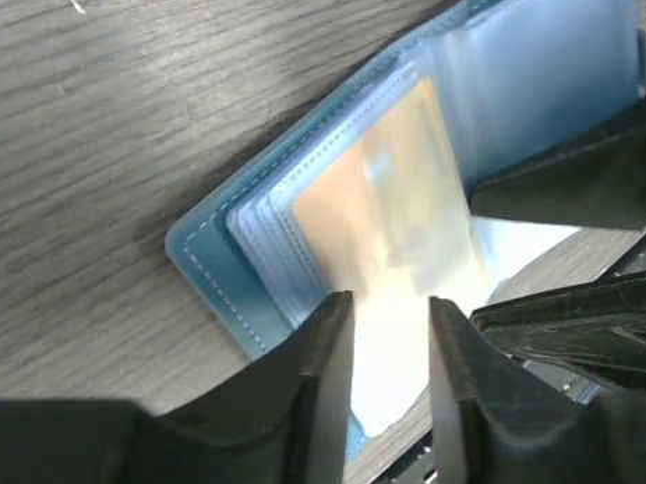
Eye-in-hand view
**Estimate depth: the point at (x=504, y=144).**
It's roughly 0.178 m from the lens.

**For the point at (x=306, y=36) and the point at (x=486, y=218), whose distance to the camera is larger?**
I think the point at (x=486, y=218).

**Which is further into the scene, the point at (x=387, y=175) or the point at (x=562, y=221)?**
Probably the point at (x=562, y=221).

**Quick one: depth of the point at (x=522, y=124)?**
Somewhere near 0.179 m.

**How far is the point at (x=229, y=407) from me, looking through this camera?**
Around 0.080 m.

**Based on this photo, what's the distance between the point at (x=522, y=124) and the point at (x=562, y=221)?**
I get 0.034 m.

**Please determine how far apart the point at (x=504, y=144) and the point at (x=229, y=407) are.**
It comes to 0.130 m.

**Kindly provide the distance between the point at (x=387, y=175) and the point at (x=486, y=218).**
Around 0.047 m, point to point.

